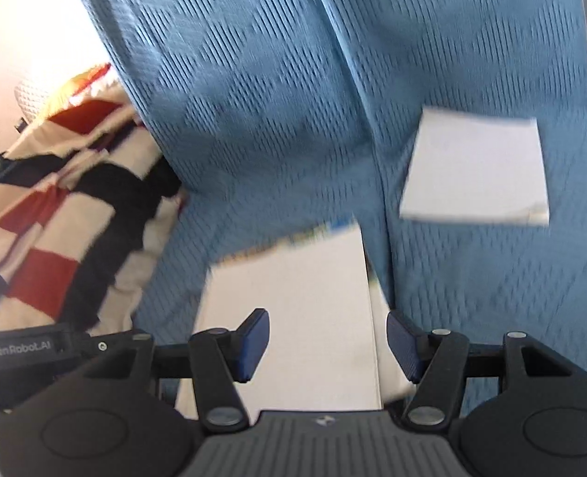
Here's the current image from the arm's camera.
depth of the lone white sheet located at column 474, row 175 ... 0.37 metres
the blue sofa seat located at column 530, row 281 to the surface at column 583, row 318 dist ... 0.06 metres
distance between the surface at column 211, row 73 and the lone white sheet located at column 474, row 175 ... 0.40 metres
farther from camera (the surface at column 350, row 157 vs the blue sofa seat located at column 530, row 281) ... the surface at column 350, row 157
camera depth of the surface at column 145, row 239 ... 0.55 metres
the surface at column 583, row 318 distance to camera ... 0.21 metres
range the surface at column 330, row 188 to the surface at column 139, row 249 ... 0.32 metres
real distance the surface at column 145, row 239 to the surface at column 354, row 188 ... 0.35 metres
